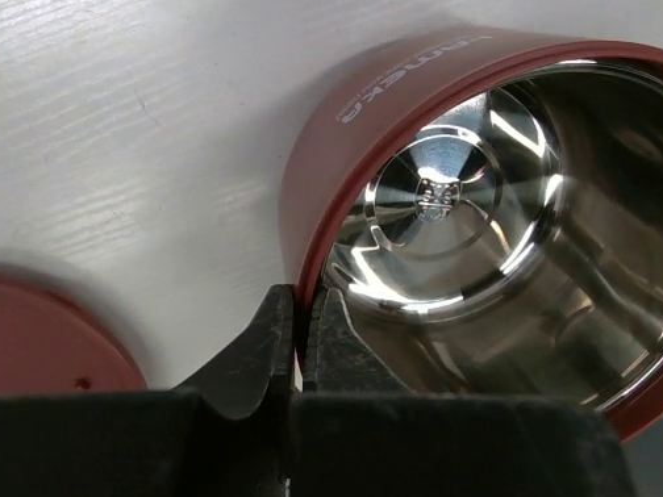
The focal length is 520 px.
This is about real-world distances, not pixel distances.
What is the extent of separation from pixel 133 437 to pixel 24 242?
0.667ft

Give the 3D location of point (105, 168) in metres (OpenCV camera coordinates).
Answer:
(-0.087, -0.031, 0.197)

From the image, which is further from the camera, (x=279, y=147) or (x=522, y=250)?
(x=522, y=250)

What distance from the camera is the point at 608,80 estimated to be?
16.1cm

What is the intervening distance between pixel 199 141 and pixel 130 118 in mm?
26

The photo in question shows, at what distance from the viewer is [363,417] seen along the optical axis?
0.033 metres

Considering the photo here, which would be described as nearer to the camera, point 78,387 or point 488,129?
point 488,129

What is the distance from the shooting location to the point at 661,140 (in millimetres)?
168

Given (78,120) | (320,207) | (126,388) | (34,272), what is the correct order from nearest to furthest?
(320,207) → (78,120) → (34,272) → (126,388)

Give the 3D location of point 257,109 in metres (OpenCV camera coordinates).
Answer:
(-0.029, -0.054, 0.198)

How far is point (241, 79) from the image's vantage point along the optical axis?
19.2cm

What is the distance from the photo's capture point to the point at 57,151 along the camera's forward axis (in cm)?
19.0

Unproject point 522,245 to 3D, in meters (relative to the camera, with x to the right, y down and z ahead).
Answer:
(0.085, -0.002, 0.228)

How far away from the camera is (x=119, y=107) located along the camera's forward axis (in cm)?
18.7

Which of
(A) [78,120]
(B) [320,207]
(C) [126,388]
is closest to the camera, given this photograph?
(B) [320,207]

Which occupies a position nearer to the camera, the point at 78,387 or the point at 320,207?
the point at 320,207

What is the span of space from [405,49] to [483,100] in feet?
0.127

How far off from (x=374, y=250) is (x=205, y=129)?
84mm

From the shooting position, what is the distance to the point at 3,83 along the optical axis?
0.175 meters

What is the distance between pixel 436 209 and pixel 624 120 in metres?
0.075

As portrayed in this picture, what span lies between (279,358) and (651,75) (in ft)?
0.421

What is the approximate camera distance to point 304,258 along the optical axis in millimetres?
128

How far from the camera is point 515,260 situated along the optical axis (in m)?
0.230
